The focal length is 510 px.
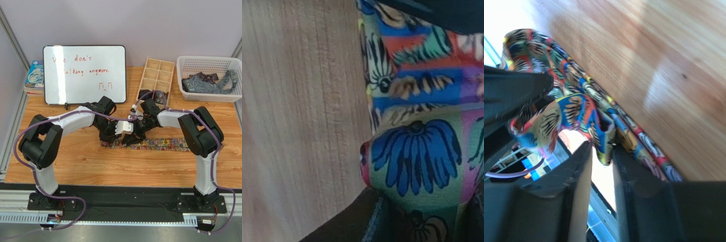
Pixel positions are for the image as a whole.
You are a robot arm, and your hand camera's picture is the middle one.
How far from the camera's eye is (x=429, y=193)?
120 millimetres

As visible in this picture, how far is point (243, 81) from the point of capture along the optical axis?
0.17 meters

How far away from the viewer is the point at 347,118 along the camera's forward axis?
0.17 metres

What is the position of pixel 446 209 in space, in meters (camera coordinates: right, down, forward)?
(0.020, 0.021, 0.120)

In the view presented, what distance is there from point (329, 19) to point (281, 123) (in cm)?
3.7

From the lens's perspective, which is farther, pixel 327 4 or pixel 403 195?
pixel 327 4

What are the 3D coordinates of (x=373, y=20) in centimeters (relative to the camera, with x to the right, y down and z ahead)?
(0.3, -2.6, 13.3)

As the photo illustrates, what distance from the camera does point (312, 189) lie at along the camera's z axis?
17.6 cm

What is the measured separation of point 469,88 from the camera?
0.13 meters

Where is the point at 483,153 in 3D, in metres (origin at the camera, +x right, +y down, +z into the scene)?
(0.029, 0.008, 0.122)

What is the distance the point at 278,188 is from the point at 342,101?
0.04 meters

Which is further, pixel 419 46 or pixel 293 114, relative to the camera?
pixel 293 114

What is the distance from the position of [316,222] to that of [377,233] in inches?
3.50

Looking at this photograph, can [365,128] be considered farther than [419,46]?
Yes

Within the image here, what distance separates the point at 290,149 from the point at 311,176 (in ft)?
0.04

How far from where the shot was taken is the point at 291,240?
0.18m

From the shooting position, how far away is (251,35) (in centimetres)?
16.0

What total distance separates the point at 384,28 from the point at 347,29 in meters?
0.03

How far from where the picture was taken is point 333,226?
0.10 m

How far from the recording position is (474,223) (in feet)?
0.35

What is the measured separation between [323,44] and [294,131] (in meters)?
0.03
